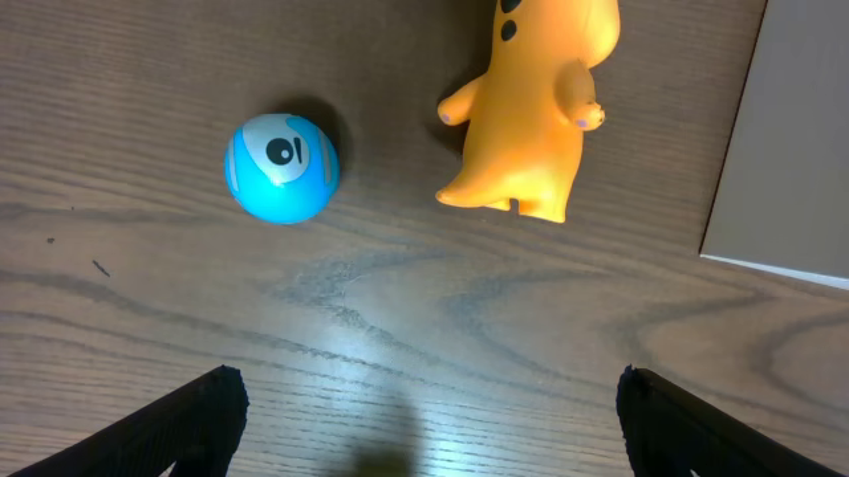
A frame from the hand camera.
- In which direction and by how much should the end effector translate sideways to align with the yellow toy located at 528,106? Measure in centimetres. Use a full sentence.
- The side offset from the fingertips to the yellow toy located at 528,106 works out to 5cm to the right.
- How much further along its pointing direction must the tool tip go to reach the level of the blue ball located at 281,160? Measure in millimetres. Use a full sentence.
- Depth-wise, along the approach, the blue ball located at 281,160 lies in front of the fingers by 132mm.
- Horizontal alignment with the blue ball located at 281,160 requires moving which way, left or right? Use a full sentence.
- To line up with the blue ball located at 281,160, the gripper must shift left.
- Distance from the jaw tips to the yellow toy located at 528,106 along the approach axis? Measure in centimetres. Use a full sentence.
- Along the tool axis, the yellow toy located at 528,106 sits beyond the tool tip by 15cm.
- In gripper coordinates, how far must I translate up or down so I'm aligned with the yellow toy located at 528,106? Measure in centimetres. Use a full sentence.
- For the arm to point straight at the yellow toy located at 528,106, its up/down shift in the tool frame is 4cm up.
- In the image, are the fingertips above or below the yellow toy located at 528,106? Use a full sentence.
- The fingertips appear below the yellow toy located at 528,106 in the image.
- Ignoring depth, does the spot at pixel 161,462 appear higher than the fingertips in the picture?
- No.
